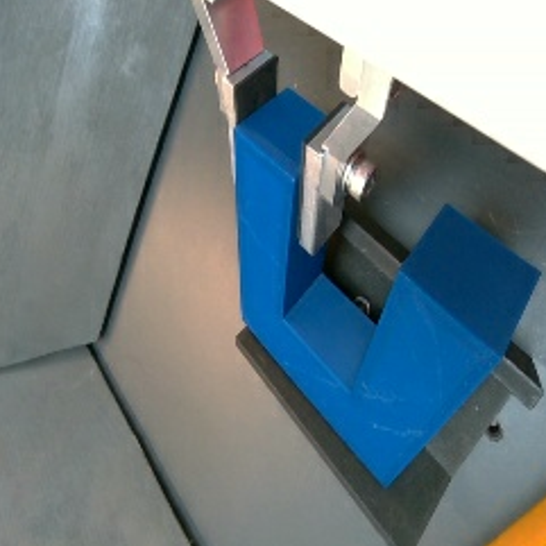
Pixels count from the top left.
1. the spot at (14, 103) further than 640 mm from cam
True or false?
False
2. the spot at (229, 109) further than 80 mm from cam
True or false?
True
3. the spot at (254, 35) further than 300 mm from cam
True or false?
False
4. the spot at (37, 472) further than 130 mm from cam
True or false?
True
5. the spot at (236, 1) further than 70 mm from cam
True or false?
True
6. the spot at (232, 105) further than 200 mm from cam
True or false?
False
